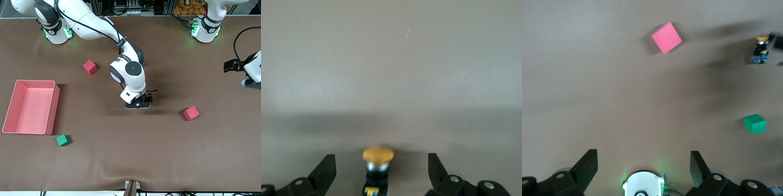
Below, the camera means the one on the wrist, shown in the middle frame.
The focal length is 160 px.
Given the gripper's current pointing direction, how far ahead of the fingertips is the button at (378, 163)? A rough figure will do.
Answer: The approach depth from the fingertips to the button at (378, 163) is about 26 mm.
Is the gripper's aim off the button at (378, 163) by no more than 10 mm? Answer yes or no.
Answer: no
